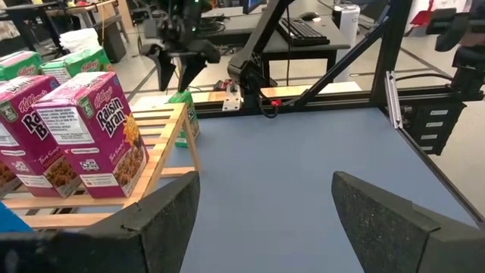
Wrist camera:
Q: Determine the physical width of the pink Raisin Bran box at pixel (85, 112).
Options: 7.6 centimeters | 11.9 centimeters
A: 7.6 centimeters
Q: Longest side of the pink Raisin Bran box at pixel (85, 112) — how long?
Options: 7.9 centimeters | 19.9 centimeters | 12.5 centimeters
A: 12.5 centimeters
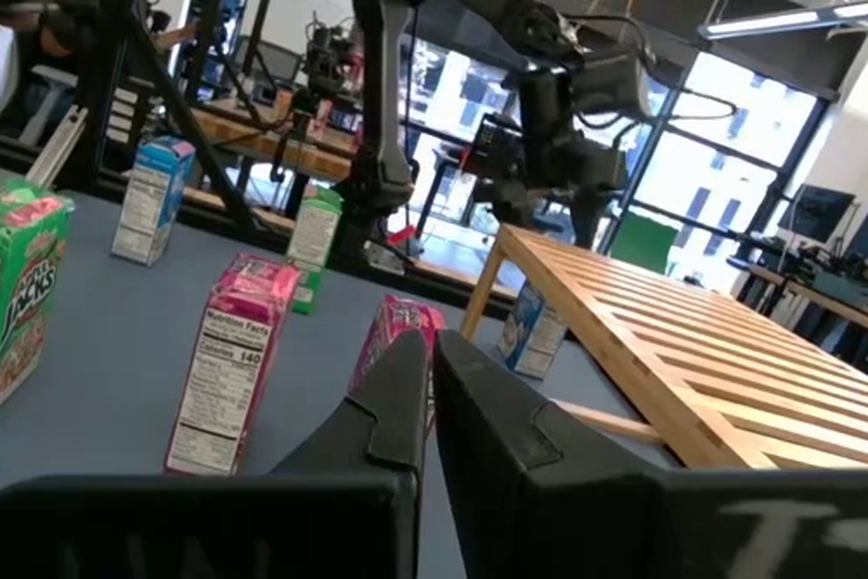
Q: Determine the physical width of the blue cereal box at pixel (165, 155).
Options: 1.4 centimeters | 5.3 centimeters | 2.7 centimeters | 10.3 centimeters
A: 5.3 centimeters
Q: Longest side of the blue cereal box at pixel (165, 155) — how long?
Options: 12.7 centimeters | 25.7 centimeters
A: 12.7 centimeters
